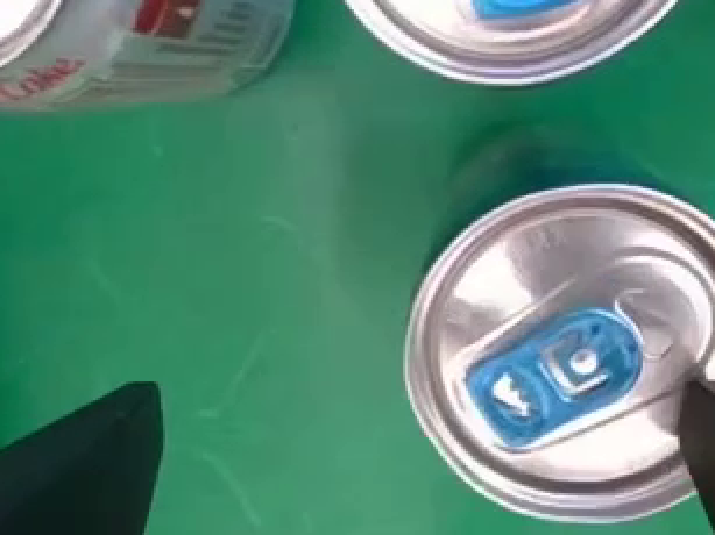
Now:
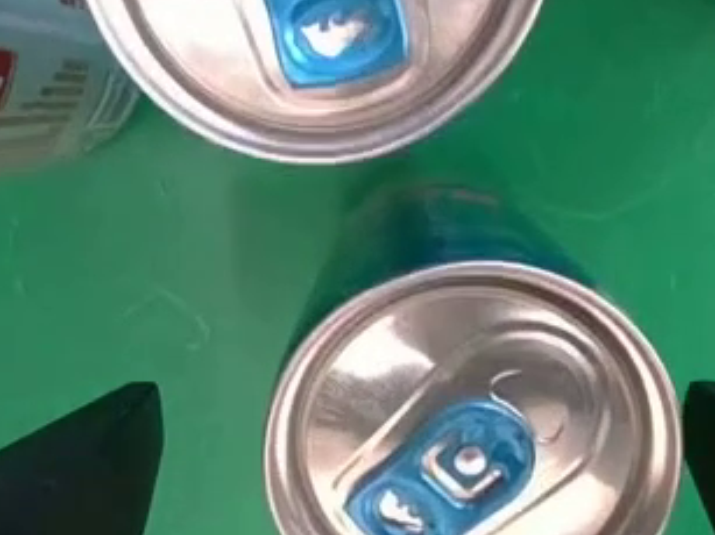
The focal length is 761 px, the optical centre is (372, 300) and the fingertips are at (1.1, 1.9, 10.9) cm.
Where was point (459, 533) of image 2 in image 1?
[559, 423]
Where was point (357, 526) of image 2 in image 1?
[470, 399]
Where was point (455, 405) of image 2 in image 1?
[581, 310]
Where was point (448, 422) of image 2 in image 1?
[572, 323]
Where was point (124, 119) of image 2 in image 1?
[268, 62]
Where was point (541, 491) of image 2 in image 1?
[640, 400]
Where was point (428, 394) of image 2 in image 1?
[560, 296]
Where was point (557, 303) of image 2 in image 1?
[686, 236]
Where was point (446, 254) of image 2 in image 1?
[593, 178]
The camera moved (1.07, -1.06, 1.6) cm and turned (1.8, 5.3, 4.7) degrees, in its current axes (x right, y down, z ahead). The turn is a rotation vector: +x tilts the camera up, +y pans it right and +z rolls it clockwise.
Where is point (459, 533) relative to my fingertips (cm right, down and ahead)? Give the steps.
Same point in image 1: (559, 423)
Lens distortion: small
With the camera's turn undone = (559, 423) rotated by (-1.8, -5.3, -4.7) degrees = (497, 432)
Shift in y = 432 - 533 = -101 px
Pixels from centre = 432 - 300 = 132 px
Depth = (focal length · move down - pixels from centre · move ahead) / shift = (761 · (-1.06) - 132 · 1.6) / (-101) = (-806.66 - 211.2) / (-101) = -1017.86 / (-101) = 10.1 cm
Right of the camera = (x - centre x) · depth / focal length = (459 - 372) · 10.1 / 761 = 1.2 cm
Down from the camera = (y - centre y) · depth / focal length = (533 - 300) · 10.1 / 761 = 3.1 cm
Offset = (right, down, depth) - fingertips = (1.2, 3.1, 10.1) - (1.1, 1.9, 10.9) = (0.1, 1.2, -0.8) cm
Between the fingers? yes
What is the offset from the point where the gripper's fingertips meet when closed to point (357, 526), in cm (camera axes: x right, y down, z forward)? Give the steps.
Same point in image 1: (470, 399)
Lens distortion: small
With the camera's turn undone = (470, 399) rotated by (-1.8, -5.3, -4.7) degrees = (408, 417)
Shift in y = 417 - 526 = -109 px
Pixels from centre = 417 - 300 = 117 px
Depth = (focal length · move down - pixels from centre · move ahead) / shift = (761 · (-1.06) - 117 · 1.6) / (-109) = (-806.66 - 187.2) / (-109) = -993.86 / (-109) = 9.1 cm
Right of the camera = (x - centre x) · depth / focal length = (357 - 372) · 9.1 / 761 = -0.2 cm
Down from the camera = (y - centre y) · depth / focal length = (526 - 300) · 9.1 / 761 = 2.7 cm
Offset = (right, down, depth) - fingertips = (-0.2, 2.7, 9.1) - (1.1, 1.9, 10.9) = (-1.3, 0.8, -1.8) cm
Between the fingers? yes
